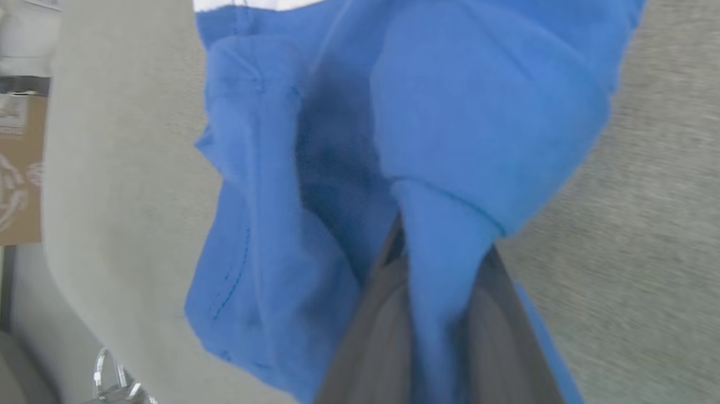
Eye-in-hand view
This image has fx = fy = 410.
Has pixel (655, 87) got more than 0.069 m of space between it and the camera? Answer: Yes
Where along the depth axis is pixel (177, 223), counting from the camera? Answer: 30.8 cm
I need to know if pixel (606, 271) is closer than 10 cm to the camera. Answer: No
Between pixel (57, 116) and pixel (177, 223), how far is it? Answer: 25.3 cm
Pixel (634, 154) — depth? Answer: 13.1 cm
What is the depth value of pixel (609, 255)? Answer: 13.8 cm
